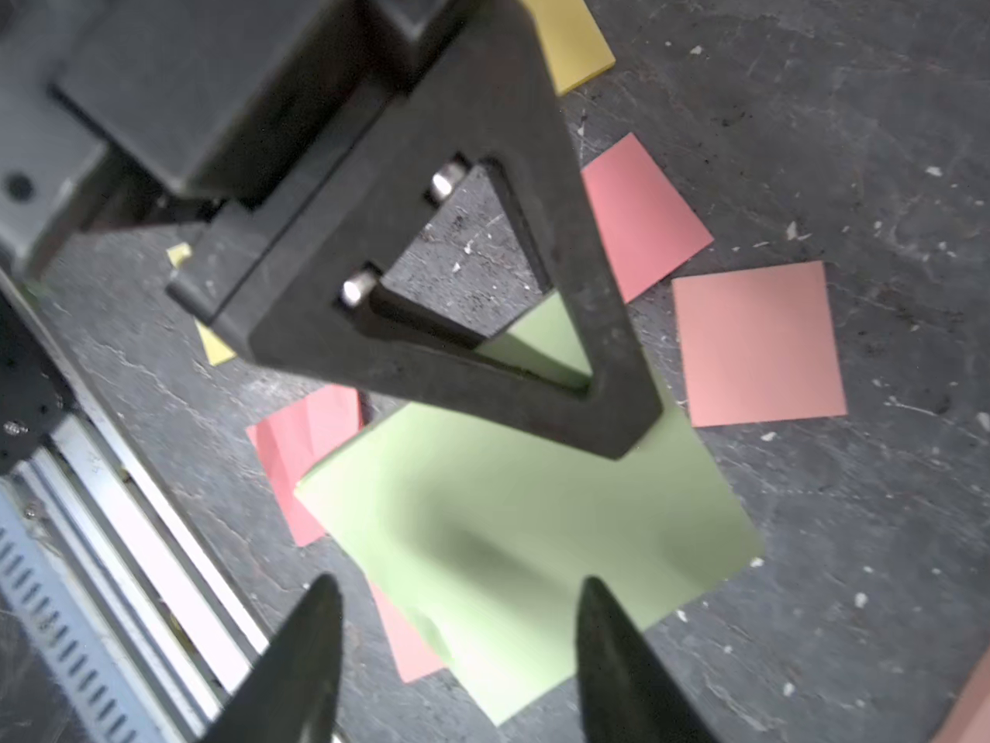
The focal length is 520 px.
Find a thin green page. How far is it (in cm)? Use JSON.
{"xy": [474, 516], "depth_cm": 11.2}
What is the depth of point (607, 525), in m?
0.114
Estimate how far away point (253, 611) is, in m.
0.322
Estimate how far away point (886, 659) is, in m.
0.265
